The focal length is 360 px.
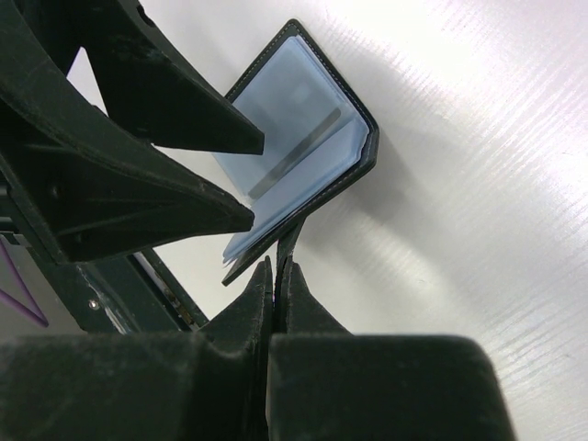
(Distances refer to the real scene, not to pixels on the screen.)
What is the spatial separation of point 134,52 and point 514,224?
0.199m

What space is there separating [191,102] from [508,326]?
20.3cm

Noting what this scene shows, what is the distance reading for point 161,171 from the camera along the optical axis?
127 millimetres

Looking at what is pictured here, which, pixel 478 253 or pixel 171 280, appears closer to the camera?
pixel 478 253

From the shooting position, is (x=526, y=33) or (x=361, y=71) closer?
(x=526, y=33)

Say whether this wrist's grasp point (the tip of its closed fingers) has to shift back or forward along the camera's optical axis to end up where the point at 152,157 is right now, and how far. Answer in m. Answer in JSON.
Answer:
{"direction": "back", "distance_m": 0.023}

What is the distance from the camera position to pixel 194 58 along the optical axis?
0.263 metres

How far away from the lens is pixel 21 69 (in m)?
0.087

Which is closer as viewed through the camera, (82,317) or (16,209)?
(16,209)

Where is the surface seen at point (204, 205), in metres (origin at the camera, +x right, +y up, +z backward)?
(-0.037, 0.007, -0.147)

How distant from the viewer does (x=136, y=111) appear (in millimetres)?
174

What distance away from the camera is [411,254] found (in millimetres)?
212

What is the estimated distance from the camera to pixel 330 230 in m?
0.234

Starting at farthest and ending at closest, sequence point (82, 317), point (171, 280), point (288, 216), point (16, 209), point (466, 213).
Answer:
point (82, 317)
point (171, 280)
point (466, 213)
point (288, 216)
point (16, 209)

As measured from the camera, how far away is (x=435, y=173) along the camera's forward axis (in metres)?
0.199

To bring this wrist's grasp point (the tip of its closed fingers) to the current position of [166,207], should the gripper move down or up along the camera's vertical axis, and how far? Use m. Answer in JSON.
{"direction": "up", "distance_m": 0.026}

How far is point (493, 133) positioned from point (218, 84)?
0.595 ft

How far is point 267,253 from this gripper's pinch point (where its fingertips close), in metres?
0.102

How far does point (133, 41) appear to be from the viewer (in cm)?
14.9

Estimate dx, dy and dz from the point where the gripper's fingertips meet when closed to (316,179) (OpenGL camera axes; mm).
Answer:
(15, 39, -16)

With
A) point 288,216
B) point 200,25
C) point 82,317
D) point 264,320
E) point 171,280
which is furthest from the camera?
point 82,317

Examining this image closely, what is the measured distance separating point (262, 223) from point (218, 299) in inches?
5.23

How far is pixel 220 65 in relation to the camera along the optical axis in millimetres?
253

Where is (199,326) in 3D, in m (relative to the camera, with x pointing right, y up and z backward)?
(-0.083, -0.090, -0.310)

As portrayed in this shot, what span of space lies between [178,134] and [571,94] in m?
0.191

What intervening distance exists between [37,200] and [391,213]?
17.1 cm

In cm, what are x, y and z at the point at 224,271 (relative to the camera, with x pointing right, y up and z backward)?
(-5.6, -3.8, -28.3)
